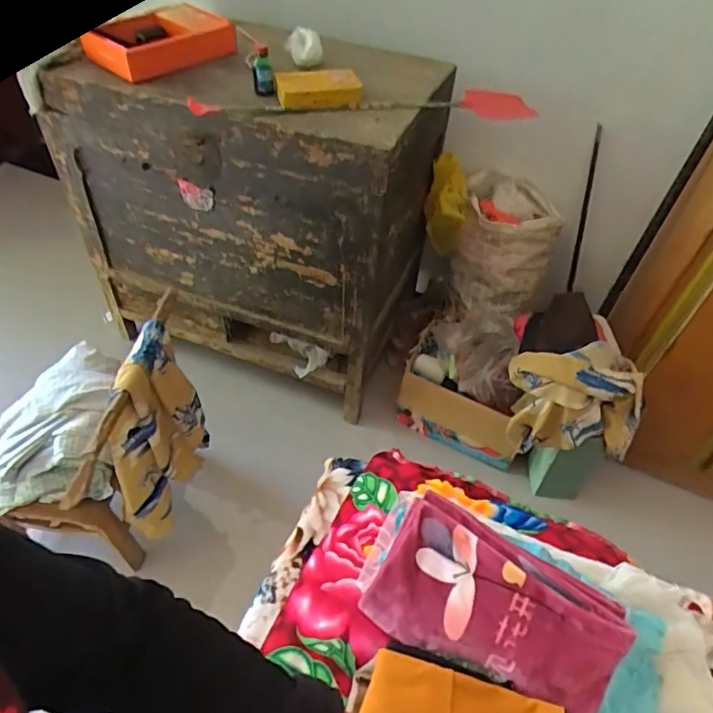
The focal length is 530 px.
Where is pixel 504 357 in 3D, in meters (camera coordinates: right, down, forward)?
(0.408, 0.003, 1.454)

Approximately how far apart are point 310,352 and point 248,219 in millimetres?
493

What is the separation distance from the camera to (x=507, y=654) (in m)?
0.723

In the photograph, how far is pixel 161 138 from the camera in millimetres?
1331

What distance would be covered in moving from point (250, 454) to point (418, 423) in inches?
29.65

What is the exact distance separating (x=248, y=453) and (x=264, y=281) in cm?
85.9

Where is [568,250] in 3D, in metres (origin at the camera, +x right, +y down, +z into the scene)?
(0.653, -0.328, 1.627)

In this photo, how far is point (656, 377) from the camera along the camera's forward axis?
138.6 cm

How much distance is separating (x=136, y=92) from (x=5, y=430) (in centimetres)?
88.9

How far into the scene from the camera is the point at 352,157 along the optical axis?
1.134 m

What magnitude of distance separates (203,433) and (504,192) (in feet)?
3.670

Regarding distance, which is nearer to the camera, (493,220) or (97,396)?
(97,396)

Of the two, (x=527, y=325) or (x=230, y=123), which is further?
(x=527, y=325)

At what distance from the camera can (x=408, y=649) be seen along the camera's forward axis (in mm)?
740

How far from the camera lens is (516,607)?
742 mm

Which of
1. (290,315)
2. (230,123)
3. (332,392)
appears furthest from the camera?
(332,392)

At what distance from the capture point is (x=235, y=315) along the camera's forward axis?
5.388 feet

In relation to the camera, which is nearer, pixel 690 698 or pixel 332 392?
pixel 690 698

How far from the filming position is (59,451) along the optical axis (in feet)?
4.007

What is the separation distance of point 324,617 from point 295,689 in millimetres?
494

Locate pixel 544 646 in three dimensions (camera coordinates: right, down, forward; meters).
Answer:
(0.255, 0.393, 0.716)

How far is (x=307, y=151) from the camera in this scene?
1152 millimetres

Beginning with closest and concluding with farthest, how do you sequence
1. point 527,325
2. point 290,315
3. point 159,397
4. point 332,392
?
point 159,397
point 527,325
point 290,315
point 332,392
